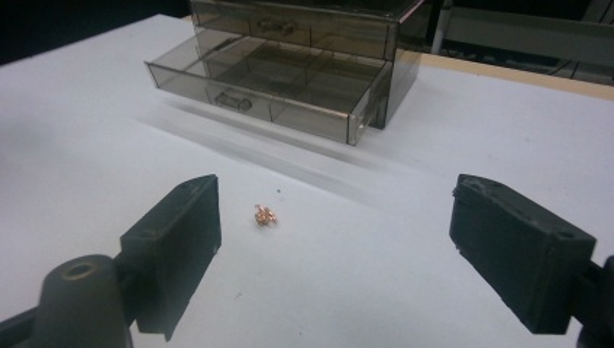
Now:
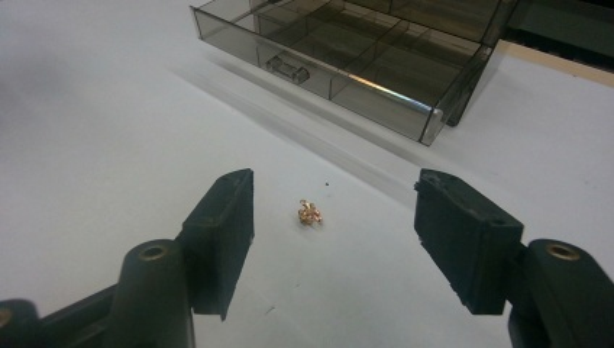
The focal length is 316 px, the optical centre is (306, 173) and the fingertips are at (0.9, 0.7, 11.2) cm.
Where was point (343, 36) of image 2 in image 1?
[280, 69]
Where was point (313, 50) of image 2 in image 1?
[256, 83]
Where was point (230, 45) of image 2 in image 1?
[184, 89]
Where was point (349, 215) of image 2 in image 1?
[299, 212]
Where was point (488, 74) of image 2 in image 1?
[407, 83]
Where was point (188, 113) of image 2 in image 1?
[153, 152]
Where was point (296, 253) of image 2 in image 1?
[255, 248]
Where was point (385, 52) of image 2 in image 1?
[316, 77]
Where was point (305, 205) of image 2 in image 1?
[260, 209]
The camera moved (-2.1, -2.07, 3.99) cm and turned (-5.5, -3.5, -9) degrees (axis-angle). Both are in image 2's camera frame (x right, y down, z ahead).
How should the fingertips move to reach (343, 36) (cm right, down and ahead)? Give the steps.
Same point in image 1: (280, 69)
Lens distortion: small
Without the rotation = (280, 69) rotated by (5.5, 3.5, 9) degrees = (318, 33)
Parallax in x = 318 - 343 = -25 px
Pixels from centre = 318 - 306 = 12 px
Depth = (focal length · move right - pixels from centre · move ahead) / parallax = (316 · (-2.1) - 12 · 3.99) / (-25) = (-663.6 - 47.88) / (-25) = -711.48 / (-25) = 28.5 cm
Right of the camera = (x - centre x) · depth / focal length = (343 - 306) · 28.5 / 316 = 3.3 cm
Down from the camera = (y - centre y) · depth / focal length = (36 - 173) · 28.5 / 316 = -12.4 cm
From the fingertips = (right, down, depth) - fingertips = (3.3, -12.4, 28.5) - (0.9, 0.7, 11.2) = (2.4, -13.1, 17.3) cm
Between the fingers? no
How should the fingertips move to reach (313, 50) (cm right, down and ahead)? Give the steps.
Same point in image 1: (256, 83)
Lens distortion: small
Without the rotation = (256, 83) rotated by (5.5, 3.5, 9) degrees = (292, 45)
Parallax in x = 292 - 313 = -21 px
Pixels from centre = 292 - 306 = -14 px
Depth = (focal length · move right - pixels from centre · move ahead) / parallax = (316 · (-2.1) - (-14) · 3.99) / (-21) = (-663.6 - (-55.86)) / (-21) = -607.74 / (-21) = 28.9 cm
Right of the camera = (x - centre x) · depth / focal length = (313 - 306) · 28.9 / 316 = 0.6 cm
Down from the camera = (y - centre y) · depth / focal length = (50 - 173) · 28.9 / 316 = -11.2 cm
From the fingertips = (right, down, depth) - fingertips = (0.6, -11.2, 28.9) - (0.9, 0.7, 11.2) = (-0.3, -11.9, 17.7) cm
Between the fingers? no
